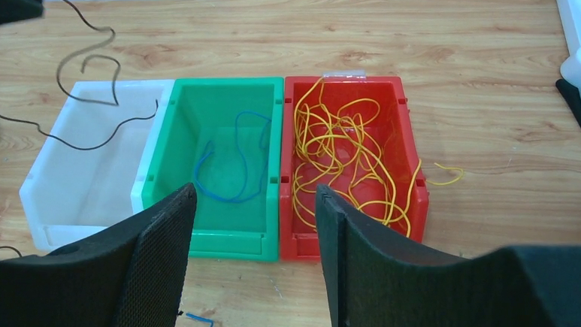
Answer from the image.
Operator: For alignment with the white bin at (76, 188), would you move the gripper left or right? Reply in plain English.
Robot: To line up with the white bin at (76, 188), the gripper must shift left.
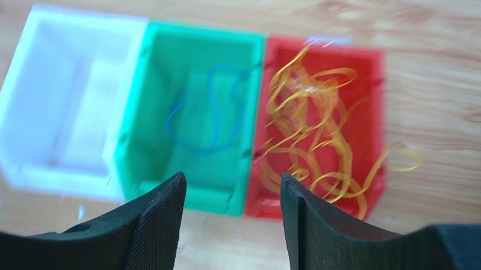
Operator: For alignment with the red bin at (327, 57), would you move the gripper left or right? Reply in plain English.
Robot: To line up with the red bin at (327, 57), the gripper must shift right.
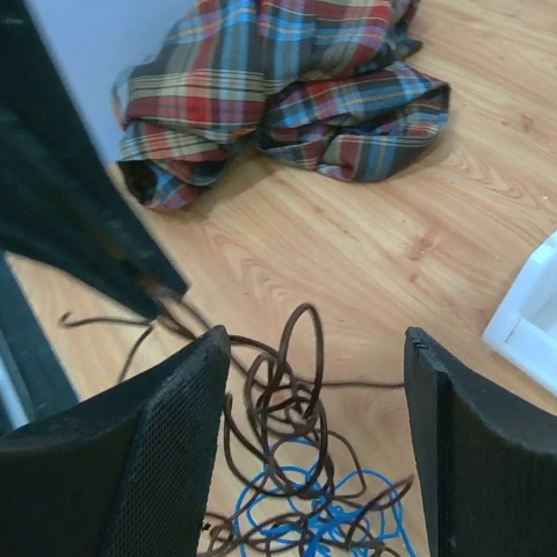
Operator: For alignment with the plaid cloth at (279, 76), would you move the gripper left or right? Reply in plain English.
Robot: To line up with the plaid cloth at (279, 76), the gripper must shift left.
